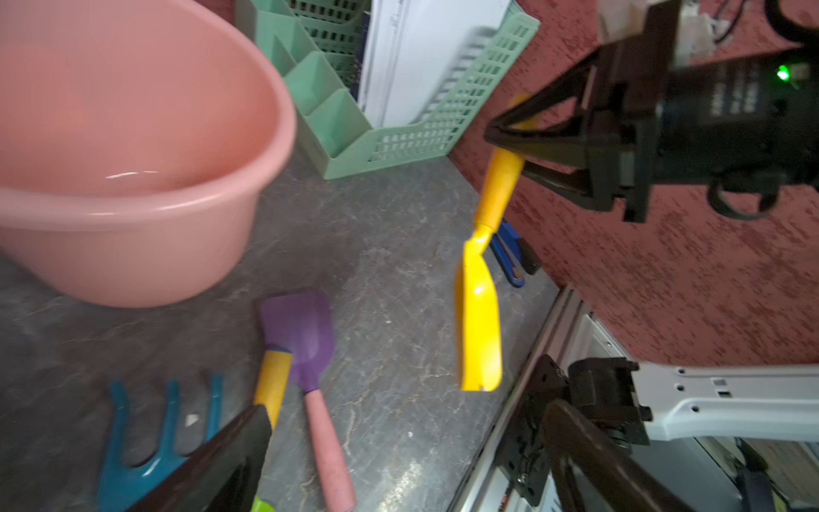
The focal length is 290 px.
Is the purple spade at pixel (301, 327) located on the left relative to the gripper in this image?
yes
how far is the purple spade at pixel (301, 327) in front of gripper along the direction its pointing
18.8 centimeters
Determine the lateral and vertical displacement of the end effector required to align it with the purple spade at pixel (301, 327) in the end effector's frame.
left 11.6 centimeters, down 12.4 centimeters
